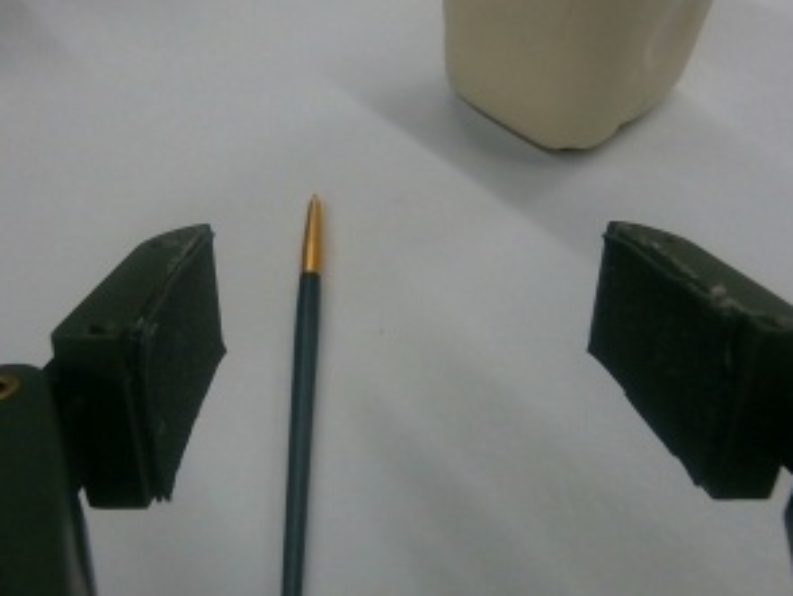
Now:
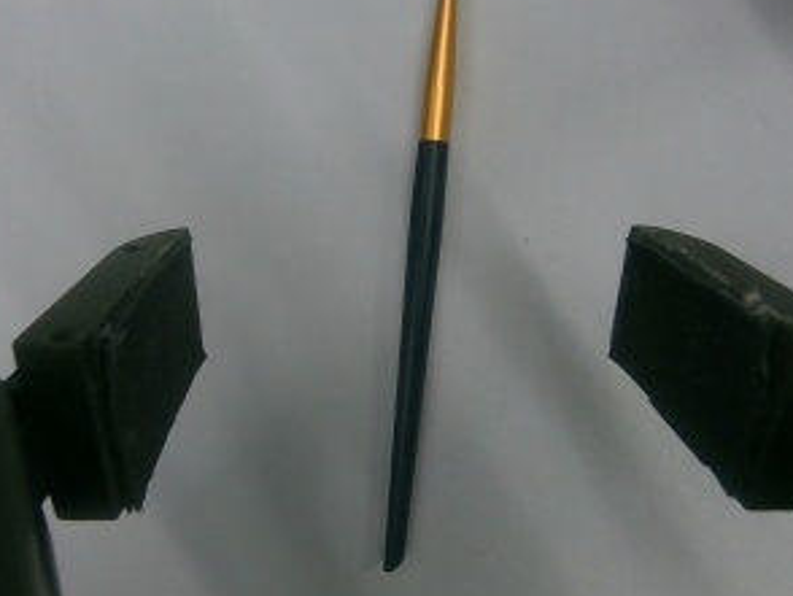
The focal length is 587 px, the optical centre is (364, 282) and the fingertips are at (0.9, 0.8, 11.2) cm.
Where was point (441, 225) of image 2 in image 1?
[318, 326]
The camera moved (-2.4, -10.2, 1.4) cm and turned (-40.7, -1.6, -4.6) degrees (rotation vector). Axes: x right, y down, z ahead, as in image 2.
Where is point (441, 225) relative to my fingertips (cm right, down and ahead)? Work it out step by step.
In image 1: (318, 326)
Lens distortion: small
Without the rotation = (318, 326) rotated by (40.7, 1.6, 4.6) degrees = (342, -155)
Disparity in y = -155 - 225 = -380 px
Pixels from centre = -155 - 282 = -437 px
Depth = (focal length × move down - pixels from centre × move ahead) / disparity = (587 × (-10.2) - (-437) × 1.4) / (-380) = (-5987.4 - (-611.8)) / (-380) = -5375.6 / (-380) = 14.1 cm
Right of the camera = (x - centre x) × depth / focal length = (441 - 364) × 14.1 / 587 = 1.8 cm
Down from the camera = (y - centre y) × depth / focal length = (225 - 282) × 14.1 / 587 = -1.4 cm
From the fingertips = (right, down, depth) - fingertips = (1.8, -1.4, 14.1) - (0.9, 0.8, 11.2) = (0.9, -2.2, 2.9) cm
Between the fingers? no
